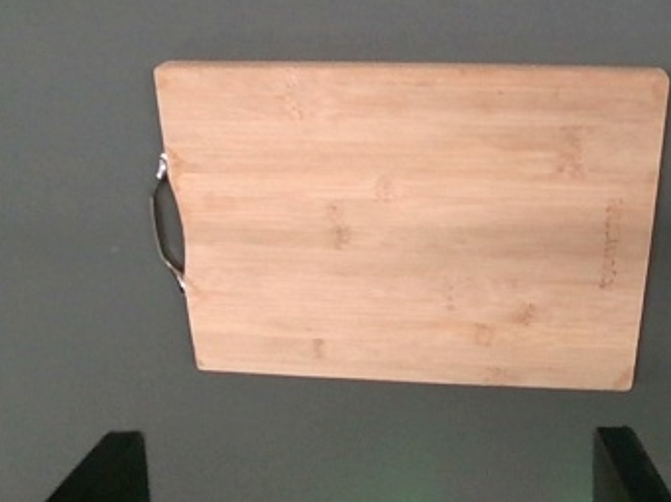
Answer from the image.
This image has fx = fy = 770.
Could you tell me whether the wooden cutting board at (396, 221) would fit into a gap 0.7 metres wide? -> yep
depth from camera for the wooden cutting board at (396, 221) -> The depth is 0.524 metres.
